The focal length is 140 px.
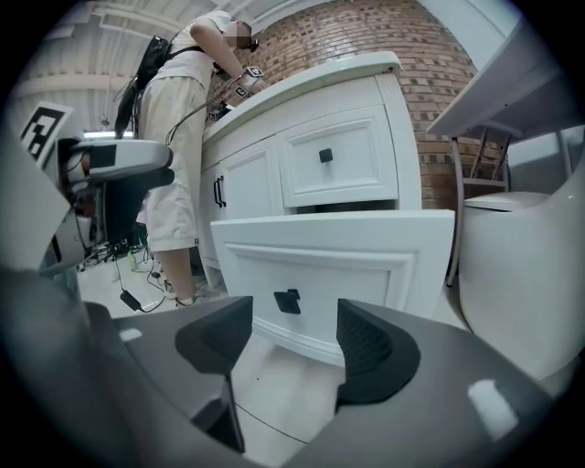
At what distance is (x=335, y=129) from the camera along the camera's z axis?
27.2 cm

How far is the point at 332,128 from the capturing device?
0.274 metres

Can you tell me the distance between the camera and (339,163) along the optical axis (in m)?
0.292

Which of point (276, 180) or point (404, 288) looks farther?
point (276, 180)

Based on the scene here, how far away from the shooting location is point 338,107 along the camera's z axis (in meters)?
0.254

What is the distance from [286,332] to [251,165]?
458 millimetres

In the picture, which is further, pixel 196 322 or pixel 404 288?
pixel 404 288

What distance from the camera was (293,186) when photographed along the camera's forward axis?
36.2 cm

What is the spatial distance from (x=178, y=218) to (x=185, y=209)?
0.035 meters

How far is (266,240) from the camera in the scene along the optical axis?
0.152m

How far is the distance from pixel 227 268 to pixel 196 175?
1.364ft

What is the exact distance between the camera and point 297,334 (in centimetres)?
17.6

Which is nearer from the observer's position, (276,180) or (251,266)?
(251,266)

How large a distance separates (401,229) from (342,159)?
0.860 ft

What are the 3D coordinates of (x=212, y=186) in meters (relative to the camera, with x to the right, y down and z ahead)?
(-0.359, -0.202, 0.547)

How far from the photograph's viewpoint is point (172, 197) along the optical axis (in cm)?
35.6

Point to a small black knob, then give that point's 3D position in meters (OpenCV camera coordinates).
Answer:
(288, 301), at (-0.006, 0.086, 0.162)

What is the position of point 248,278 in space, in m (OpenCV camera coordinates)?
(-0.067, 0.068, 0.193)
